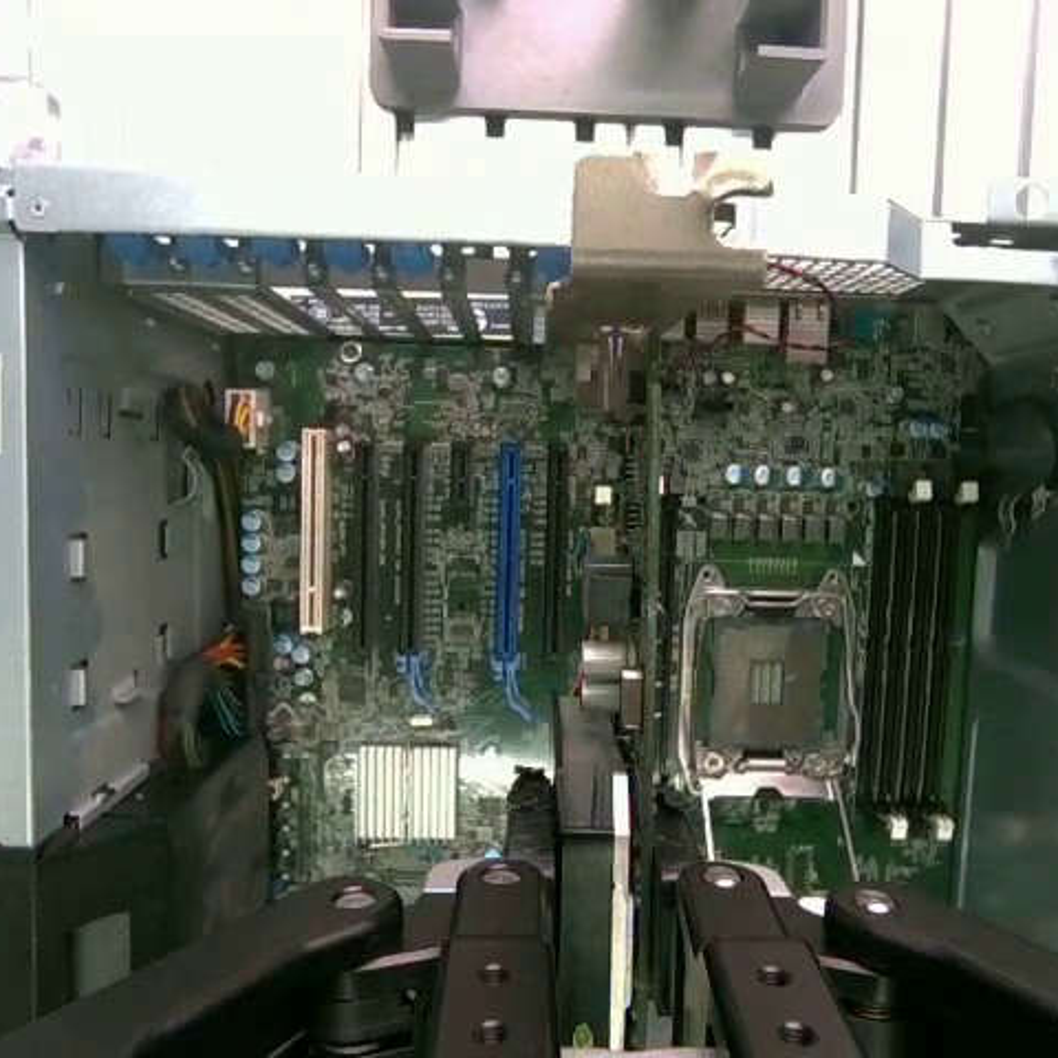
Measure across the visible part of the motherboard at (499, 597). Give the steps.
True size ~ 31.5 cm
Edge pixels: (243, 597), (966, 597)
Apparent size = 966 - 243 = 723 px
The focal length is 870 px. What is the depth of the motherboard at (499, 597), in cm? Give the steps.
Distance from the camera = focal length * true size / apparent size = 870 * 31.5 / 723 = 37.9 cm
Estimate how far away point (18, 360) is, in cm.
22.2
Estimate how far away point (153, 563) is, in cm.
30.6
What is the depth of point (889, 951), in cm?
9.7
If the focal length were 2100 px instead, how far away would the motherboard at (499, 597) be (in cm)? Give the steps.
Distance from the camera = focal length * true size / apparent size = 2100 * 31.5 / 723 = 91.5 cm
